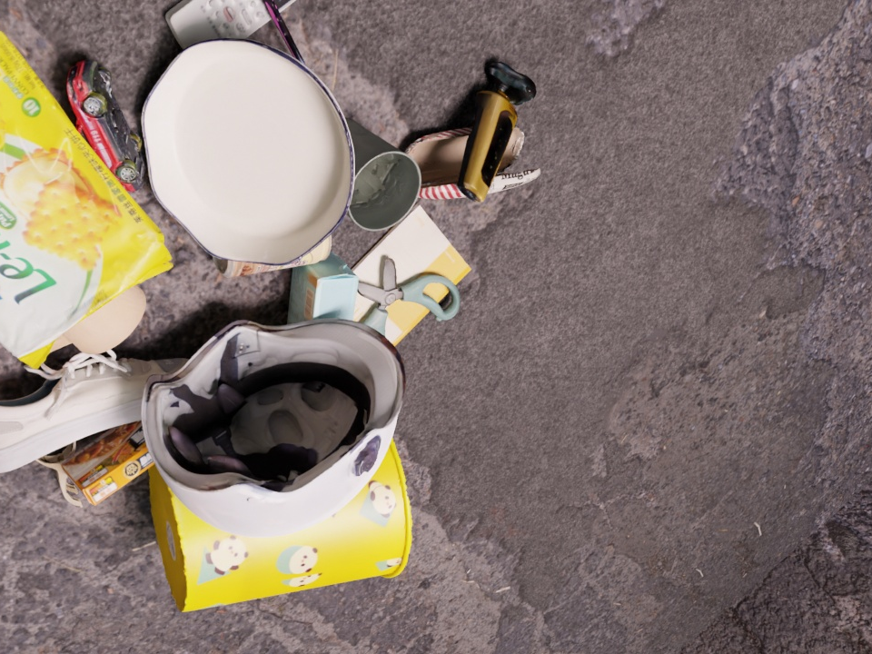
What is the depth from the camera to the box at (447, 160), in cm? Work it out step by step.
Edges: (419, 190), (541, 172)
True size across the view ≈ 13.8 cm
Size in the image = sqrt((541 - 419)^2 + (190 - 172)^2) = 123 px
Focal length ≈ 830 px
Depth = focal length * true size / size in the image = 830 * 13.8 / 123 = 93.1 cm
